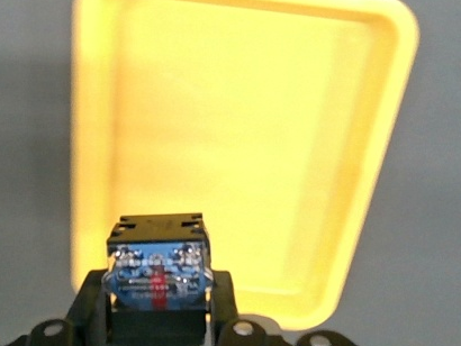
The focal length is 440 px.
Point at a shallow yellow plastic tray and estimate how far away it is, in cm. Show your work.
Pixel: (236, 100)
Endpoints: (72, 129), (379, 167)
Apparent size = √((379 − 72)² + (167 − 129)²) = 309 px
Real size ≈ 26.7 cm
Depth = focal length × real size ÷ apparent size = 440 × 26.7 ÷ 309 = 38.0 cm
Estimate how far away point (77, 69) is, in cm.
35.4
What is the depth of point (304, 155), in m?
0.40
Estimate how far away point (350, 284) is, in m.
0.46
